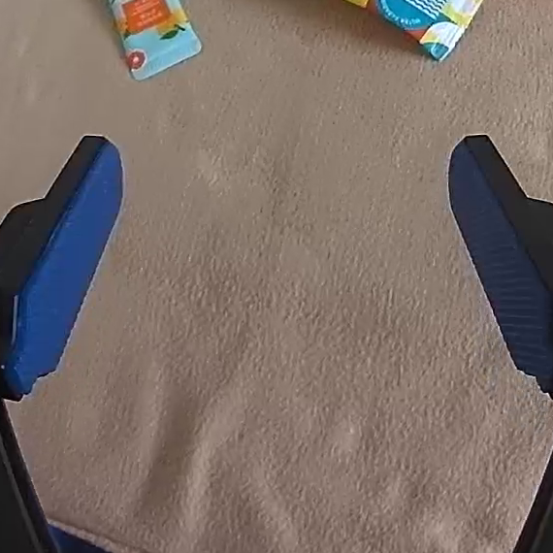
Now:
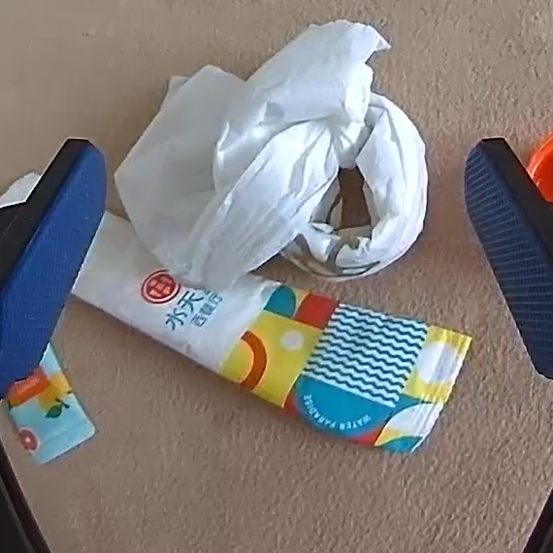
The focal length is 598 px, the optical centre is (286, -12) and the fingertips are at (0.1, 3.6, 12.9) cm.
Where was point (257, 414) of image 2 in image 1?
[336, 30]
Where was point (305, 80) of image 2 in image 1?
out of view
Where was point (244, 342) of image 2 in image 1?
out of view
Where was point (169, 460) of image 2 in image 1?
[258, 66]
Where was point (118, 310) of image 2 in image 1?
out of view
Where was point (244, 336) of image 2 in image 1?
out of view
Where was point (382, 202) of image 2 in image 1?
out of view
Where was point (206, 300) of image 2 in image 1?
out of view
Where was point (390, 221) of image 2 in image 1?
out of view
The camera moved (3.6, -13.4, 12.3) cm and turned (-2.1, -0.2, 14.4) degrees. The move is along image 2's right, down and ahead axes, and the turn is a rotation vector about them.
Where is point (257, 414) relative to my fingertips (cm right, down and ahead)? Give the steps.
Match in image 1: (336, 30)
Lens distortion: too large to triangulate
Estimated depth ≈ 15.8 cm
Right of the camera ≈ -0.9 cm
Down from the camera ≈ 13.9 cm
From the fingertips = (right, down, depth) − fingertips = (-0.9, 13.9, 15.8) − (0.1, 3.6, 12.9) = (-1.0, 10.3, 2.9) cm
Between the fingers? no
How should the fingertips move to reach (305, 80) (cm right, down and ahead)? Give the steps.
Match in image 1: out of view, so can't triangulate
Estimated depth ≈ 17.1 cm
Right of the camera = (x − centre x) × depth / focal length = (305 − 286) × 17.1 / 598 = 0.5 cm
Down from the camera = (y − centre y) × depth / focal length = (80 − (-12)) × 17.1 / 598 = 2.6 cm
From the fingertips = (right, down, depth) − fingertips = (0.5, 2.6, 17.1) − (0.1, 3.6, 12.9) = (0.4, -1.0, 4.2) cm
Between the fingers? no
